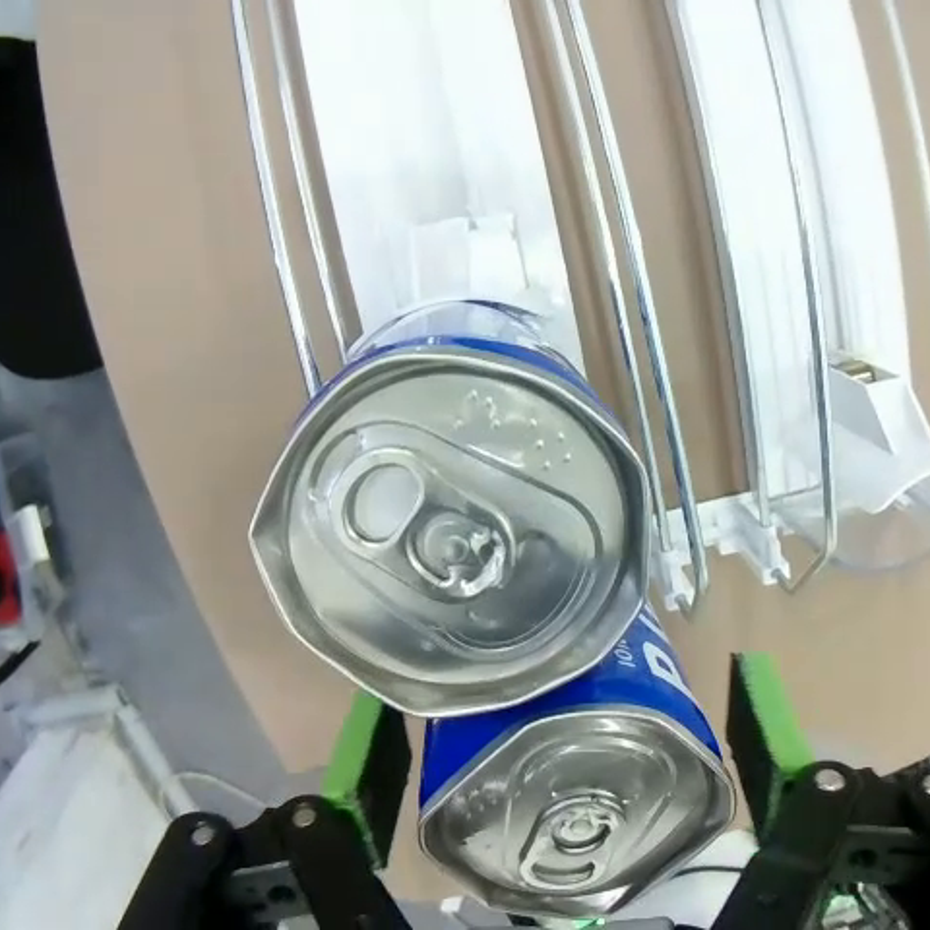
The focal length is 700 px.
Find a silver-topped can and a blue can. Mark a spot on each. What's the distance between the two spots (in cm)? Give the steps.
Silver-topped can: pixel (448, 537), depth ≈ 8.9 cm
Blue can: pixel (564, 799), depth ≈ 10.3 cm
Difference in the image plane ≈ 4.5 cm
Depth difference = 10.3 - 8.9 = 1.4 cm
Straight-line distance = sqrt(difference in the image plane^2 + depth difference^2) = sqrt(4.5^2 + 1.4^2) = 4.7 cm
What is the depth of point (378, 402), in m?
0.083
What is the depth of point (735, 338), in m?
0.222
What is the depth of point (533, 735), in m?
0.099
